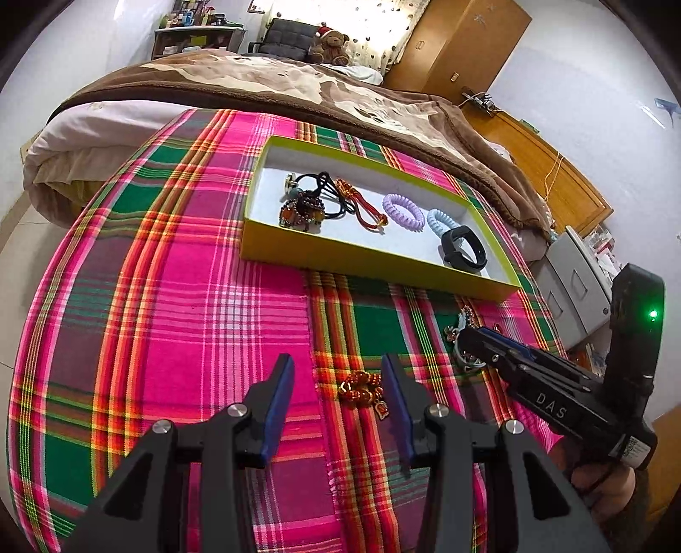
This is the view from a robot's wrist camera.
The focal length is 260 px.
Q1. Please verify whether the lens is less than 350 mm from pixel (196, 286).
A1. Yep

Q2. is pixel (251, 295) more distant from the lens than pixel (197, 396)
A2. Yep

Q3. Which sits further from the lens, pixel (202, 415) or pixel (312, 203)?
A3. Pixel (312, 203)

Q4. Determine the distance from pixel (251, 295) to pixel (197, 396).
A4. Approximately 70 mm

